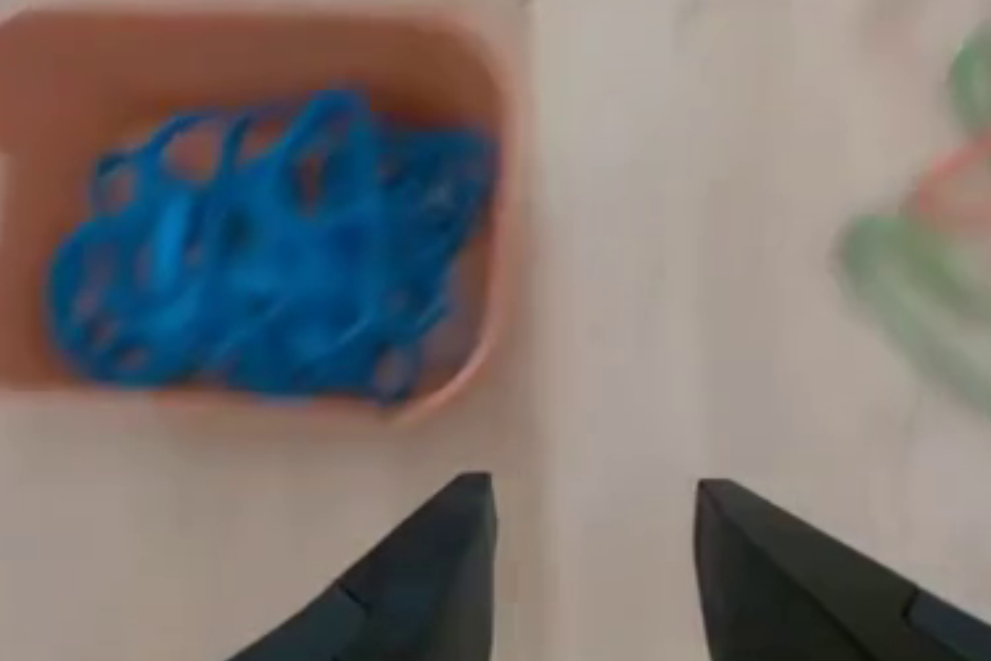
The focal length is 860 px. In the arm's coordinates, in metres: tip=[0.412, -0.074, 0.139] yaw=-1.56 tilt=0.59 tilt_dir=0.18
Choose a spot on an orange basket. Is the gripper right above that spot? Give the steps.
Orange basket: pixel (75, 77)
Spot straight below the gripper: (611, 534)
Offset right in the image ≈ -0.150 m
Offset up in the image ≈ 0.128 m
Image right, in the arm's axes = (cos(yaw), sin(yaw)) = (cos(-1.56), sin(-1.56)) = (0.011, -1.000)
Image up, in the arm's axes = (-sin(yaw), cos(yaw)) = (1.000, 0.011)
Move = offset right · image right + offset up · image up = -0.150 · (0.011, -1.000) + 0.128 · (1.000, 0.011) = (0.126, 0.151) m
New position = tip + move = (0.412, -0.074) + (0.126, 0.151) = (0.538, 0.077) m
Length of the move = √(0.126² + 0.151²) = 0.197 m
Lined up (within 0.02 m)? 0.197 ≥ 0.02, so no
